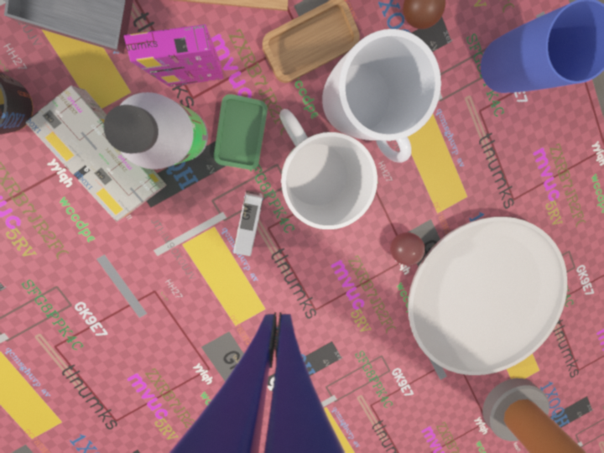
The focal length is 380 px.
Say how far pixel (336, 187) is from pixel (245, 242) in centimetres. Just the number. 12.4
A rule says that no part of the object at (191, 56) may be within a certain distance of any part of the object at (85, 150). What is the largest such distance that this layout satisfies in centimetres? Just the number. 7.0
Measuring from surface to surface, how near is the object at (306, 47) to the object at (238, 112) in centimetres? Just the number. 2.9
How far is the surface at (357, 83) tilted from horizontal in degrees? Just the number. 0
